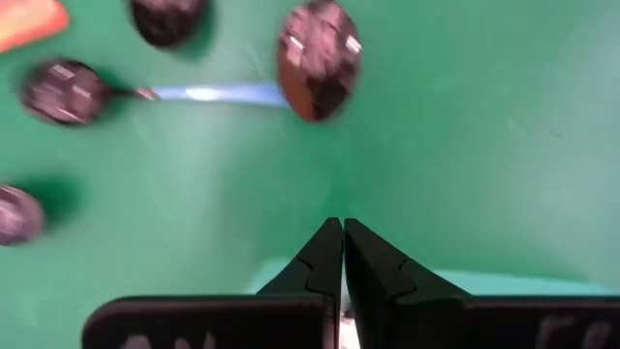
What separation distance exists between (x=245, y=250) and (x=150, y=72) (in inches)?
4.30

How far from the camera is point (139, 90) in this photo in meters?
0.16

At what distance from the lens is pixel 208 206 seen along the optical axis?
17.6 cm

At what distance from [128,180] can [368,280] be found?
5.98 inches

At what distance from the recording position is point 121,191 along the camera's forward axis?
0.563 feet

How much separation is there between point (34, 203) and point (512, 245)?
0.883 feet

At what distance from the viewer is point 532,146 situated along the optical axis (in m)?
0.18

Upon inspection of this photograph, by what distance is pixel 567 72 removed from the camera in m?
0.18

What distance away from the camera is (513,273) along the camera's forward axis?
197 millimetres

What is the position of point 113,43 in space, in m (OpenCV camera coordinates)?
(-0.102, -0.069, 0.159)

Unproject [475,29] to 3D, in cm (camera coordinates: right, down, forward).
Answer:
(8.9, -8.2, 17.2)

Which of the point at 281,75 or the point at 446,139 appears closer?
the point at 281,75

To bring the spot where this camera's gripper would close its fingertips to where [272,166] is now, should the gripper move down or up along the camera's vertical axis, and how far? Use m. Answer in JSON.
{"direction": "up", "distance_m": 0.025}

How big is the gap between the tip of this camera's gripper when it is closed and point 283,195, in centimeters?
7.5

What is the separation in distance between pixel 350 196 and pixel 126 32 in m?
0.15

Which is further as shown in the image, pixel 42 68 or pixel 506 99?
pixel 506 99

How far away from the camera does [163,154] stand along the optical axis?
170mm

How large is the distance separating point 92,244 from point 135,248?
23mm

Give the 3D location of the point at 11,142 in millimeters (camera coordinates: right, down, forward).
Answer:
(-159, -18, 163)

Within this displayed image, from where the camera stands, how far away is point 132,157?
169mm

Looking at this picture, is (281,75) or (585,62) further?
(585,62)

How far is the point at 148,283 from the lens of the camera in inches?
7.12

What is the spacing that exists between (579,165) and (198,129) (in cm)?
22.6

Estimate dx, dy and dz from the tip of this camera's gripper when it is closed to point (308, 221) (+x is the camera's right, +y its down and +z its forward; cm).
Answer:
(-1.3, 0.6, 7.3)

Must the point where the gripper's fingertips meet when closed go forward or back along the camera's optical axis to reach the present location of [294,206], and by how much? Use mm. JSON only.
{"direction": "forward", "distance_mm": 71}
